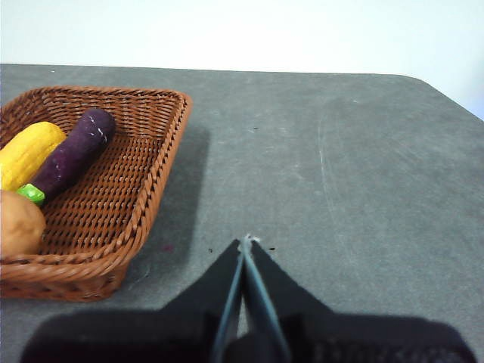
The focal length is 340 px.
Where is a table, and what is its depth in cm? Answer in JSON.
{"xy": [363, 174], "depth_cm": 40.1}
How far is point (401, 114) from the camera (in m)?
0.559
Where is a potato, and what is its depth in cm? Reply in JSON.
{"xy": [17, 223], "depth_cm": 22.3}
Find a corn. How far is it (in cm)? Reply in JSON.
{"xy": [29, 153], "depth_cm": 30.5}
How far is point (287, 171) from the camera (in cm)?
39.9
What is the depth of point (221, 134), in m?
0.468
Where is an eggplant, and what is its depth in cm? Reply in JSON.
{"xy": [69, 155], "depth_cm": 31.4}
